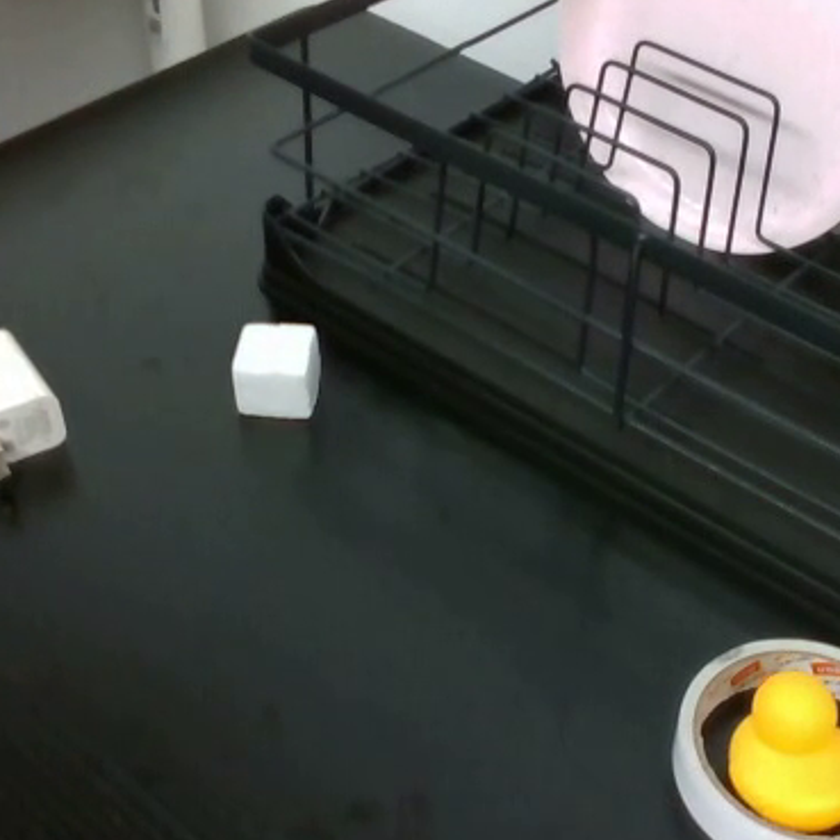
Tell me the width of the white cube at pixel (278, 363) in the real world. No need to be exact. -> 4 centimetres
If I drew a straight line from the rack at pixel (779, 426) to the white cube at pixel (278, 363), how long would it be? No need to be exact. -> 23 centimetres
